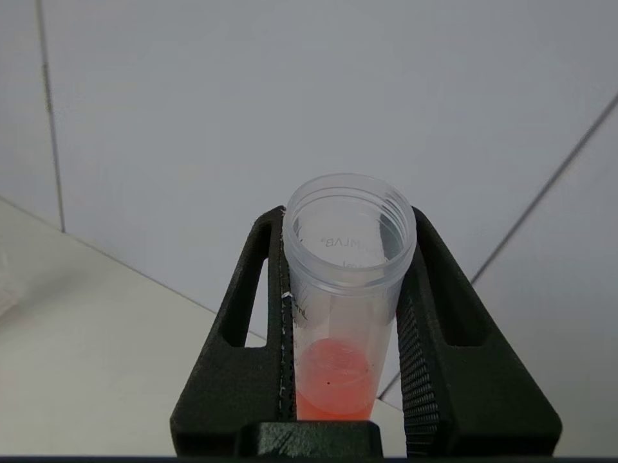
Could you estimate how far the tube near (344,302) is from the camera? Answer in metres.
The depth is 0.10m.
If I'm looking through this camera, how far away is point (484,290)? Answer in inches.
The camera is 13in from point (484,290).
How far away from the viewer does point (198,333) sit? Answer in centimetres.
It's about 43cm away.
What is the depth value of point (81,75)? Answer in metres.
I'd estimate 0.35m.
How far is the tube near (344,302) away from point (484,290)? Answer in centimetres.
Around 25cm, point to point.
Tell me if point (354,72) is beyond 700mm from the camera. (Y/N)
N
